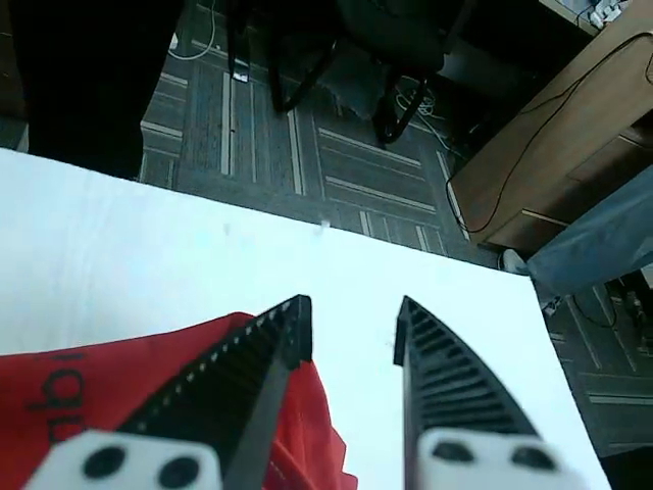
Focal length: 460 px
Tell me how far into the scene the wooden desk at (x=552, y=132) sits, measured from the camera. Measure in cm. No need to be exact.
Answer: approximately 163 centimetres
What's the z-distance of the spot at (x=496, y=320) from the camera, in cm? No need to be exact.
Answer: approximately 40 centimetres
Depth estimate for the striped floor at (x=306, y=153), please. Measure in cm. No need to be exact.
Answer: approximately 162 centimetres
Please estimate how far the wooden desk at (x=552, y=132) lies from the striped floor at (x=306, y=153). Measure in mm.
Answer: approximately 873 millimetres
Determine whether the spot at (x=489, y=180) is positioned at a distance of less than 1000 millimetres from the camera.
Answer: no
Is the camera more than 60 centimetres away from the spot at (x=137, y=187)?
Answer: no
